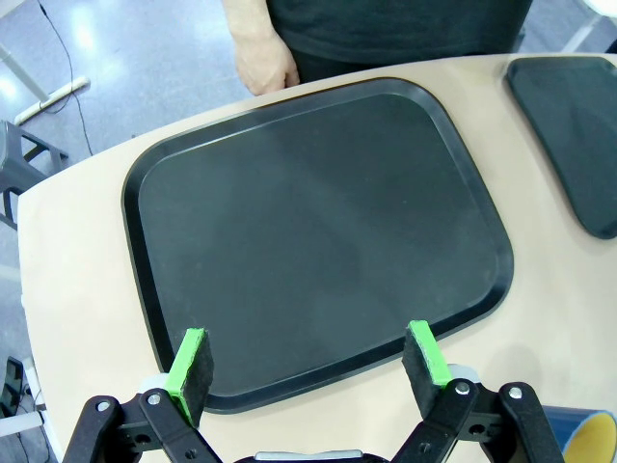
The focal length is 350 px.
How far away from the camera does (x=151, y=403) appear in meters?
0.09

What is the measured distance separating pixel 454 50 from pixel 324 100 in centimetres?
22.0

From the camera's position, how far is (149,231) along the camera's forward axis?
312mm

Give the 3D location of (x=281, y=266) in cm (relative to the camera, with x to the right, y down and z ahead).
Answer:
(-2.2, 2.5, 30.7)

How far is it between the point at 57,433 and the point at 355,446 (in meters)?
0.31

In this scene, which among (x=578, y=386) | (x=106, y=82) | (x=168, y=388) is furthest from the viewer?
(x=106, y=82)

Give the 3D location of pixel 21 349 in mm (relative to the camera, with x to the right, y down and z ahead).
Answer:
(-1219, 476, 1075)

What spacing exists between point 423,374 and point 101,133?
1.61 meters

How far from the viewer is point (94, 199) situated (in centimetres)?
32.3

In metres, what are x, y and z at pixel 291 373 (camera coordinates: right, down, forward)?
(-0.013, 0.116, 0.284)

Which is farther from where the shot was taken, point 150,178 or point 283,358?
point 150,178

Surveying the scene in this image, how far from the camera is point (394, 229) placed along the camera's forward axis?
1.041 ft

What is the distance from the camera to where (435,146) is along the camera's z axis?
34.0cm

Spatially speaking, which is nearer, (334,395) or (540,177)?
(334,395)

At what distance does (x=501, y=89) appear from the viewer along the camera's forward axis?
0.37m

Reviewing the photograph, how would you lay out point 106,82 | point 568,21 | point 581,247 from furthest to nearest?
point 568,21 > point 106,82 > point 581,247

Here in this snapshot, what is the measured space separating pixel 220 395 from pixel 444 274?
23.1 cm

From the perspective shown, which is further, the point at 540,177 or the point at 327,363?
the point at 540,177

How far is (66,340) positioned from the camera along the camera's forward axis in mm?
287

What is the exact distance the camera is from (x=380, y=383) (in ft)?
0.94

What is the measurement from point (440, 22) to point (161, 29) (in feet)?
5.31

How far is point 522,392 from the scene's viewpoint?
8.8 cm

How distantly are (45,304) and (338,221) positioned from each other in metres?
0.32
